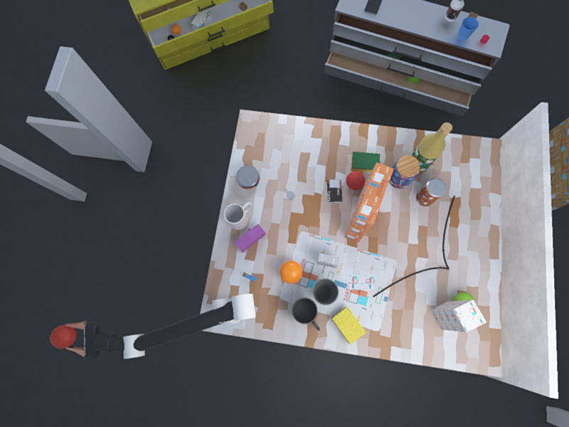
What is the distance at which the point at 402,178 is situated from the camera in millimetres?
1280

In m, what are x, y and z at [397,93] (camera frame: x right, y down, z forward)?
(0.674, -0.717, 2.249)

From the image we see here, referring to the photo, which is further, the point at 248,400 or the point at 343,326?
the point at 248,400

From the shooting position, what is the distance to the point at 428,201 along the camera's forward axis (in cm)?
129.9

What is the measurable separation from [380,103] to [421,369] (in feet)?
5.439

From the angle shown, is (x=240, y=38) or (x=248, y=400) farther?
(x=240, y=38)

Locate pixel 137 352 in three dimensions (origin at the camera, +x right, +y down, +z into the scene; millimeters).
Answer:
(-453, 429, 1159)

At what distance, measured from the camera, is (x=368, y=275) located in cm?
130.6

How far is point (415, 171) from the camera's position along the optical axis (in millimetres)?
1263

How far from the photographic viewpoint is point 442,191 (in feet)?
4.095

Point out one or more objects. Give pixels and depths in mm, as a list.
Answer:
- cup [325,292]: 1293 mm
- can [431,192]: 1249 mm
- mug [236,215]: 1375 mm
- sponge [348,325]: 1234 mm

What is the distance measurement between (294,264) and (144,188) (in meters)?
1.516

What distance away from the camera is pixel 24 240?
2.352 m

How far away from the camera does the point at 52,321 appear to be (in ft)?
7.276

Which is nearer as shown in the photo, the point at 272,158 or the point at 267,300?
the point at 267,300

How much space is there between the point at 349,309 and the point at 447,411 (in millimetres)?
1259

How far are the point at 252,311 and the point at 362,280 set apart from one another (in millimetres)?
442

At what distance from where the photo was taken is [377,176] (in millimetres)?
1098
